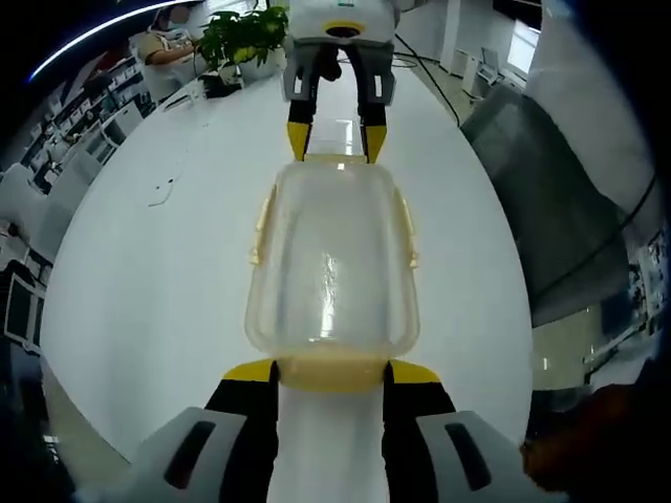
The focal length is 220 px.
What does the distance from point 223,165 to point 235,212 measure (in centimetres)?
12.5

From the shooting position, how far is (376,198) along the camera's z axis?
0.201 meters

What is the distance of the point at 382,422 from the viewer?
165mm

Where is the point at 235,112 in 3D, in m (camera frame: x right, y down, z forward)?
(-0.242, -0.368, 0.426)

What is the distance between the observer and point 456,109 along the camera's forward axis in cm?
202.0

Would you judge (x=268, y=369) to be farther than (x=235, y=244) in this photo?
No

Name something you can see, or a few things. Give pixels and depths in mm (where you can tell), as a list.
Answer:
- white table [157, 262]: 248 mm
- clear plastic food container [333, 262]
- potted plant [236, 37]
- yellow end latch [332, 362]: 113 mm
- grey chair [566, 189]

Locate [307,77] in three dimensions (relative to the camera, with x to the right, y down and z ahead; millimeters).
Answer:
(-21, -158, 142)

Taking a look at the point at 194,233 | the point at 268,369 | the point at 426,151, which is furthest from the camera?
the point at 426,151

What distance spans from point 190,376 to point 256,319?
11.6 centimetres

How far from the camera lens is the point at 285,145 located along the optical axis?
338mm

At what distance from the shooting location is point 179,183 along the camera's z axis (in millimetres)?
316

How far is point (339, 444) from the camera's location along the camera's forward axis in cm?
15.7

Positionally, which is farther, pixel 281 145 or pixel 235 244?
pixel 281 145

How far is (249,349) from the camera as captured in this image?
0.657ft

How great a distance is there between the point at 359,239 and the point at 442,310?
118mm

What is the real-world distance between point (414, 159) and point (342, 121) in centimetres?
16.6

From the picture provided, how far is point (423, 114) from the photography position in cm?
39.4
